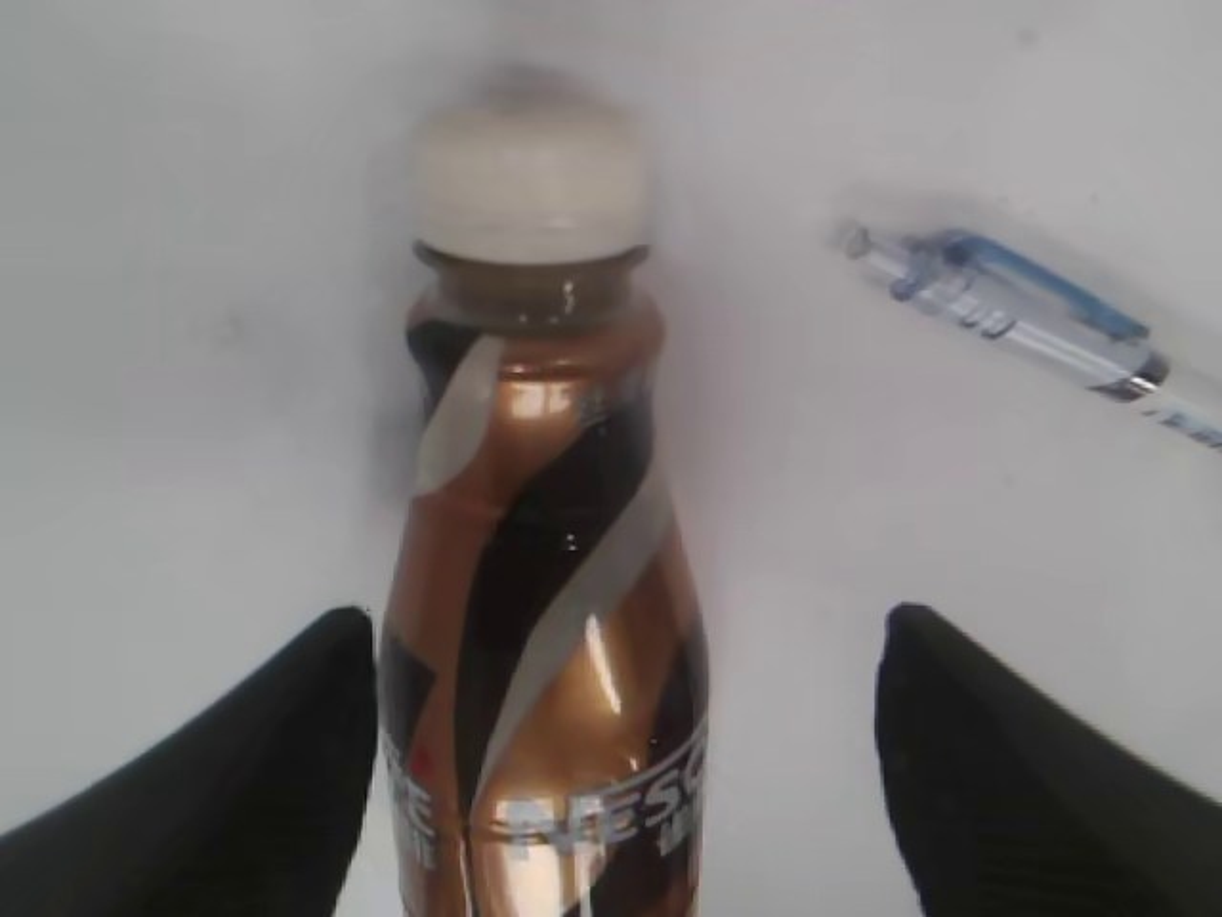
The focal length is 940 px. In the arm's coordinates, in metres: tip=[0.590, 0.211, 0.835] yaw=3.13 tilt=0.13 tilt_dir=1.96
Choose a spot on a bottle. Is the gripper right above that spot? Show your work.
Bottle: at (545, 677)
Spot straight below the gripper: (622, 591)
Error right in the image ≈ -0.011 m
Error up in the image ≈ -0.011 m
Image right, in the arm's axes = (cos(yaw), sin(yaw)) = (cos(3.13), sin(3.13)) = (-1.000, 0.012)
Image up, in the arm's axes = (-sin(yaw), cos(yaw)) = (-0.012, -1.000)
Move = error right × image right + error up × image up = -0.011 × (-1.000, 0.012) + (-0.011) × (-0.012, -1.000) = (0.011, 0.011) m
Target = tip + move = (0.590, 0.211) + (0.011, 0.011) = (0.601, 0.222) m
Distance to move = √(0.011² + 0.011²) = 0.016 m
Lined up (within 0.02 m)? 0.016 < 0.02, so yes
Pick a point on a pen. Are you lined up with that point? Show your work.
Pen: at (961, 277)
Spot straight below the gripper: (622, 591)
Error right in the image ≈ 0.060 m
Error up in the image ≈ 0.033 m
Image right, in the arm's axes = (cos(yaw), sin(yaw)) = (cos(3.13), sin(3.13)) = (-1.000, 0.012)
Image up, in the arm's axes = (-sin(yaw), cos(yaw)) = (-0.012, -1.000)
Move = error right × image right + error up × image up = 0.060 × (-1.000, 0.012) + 0.033 × (-0.012, -1.000) = (-0.060, -0.032) m
Target = tip + move = (0.590, 0.211) + (-0.060, -0.032) = (0.530, 0.179) m
Distance to move = √((-0.060)² + (-0.032)²) = 0.068 m
Lined up (within 0.02 m)? 0.068 ≥ 0.02, so no
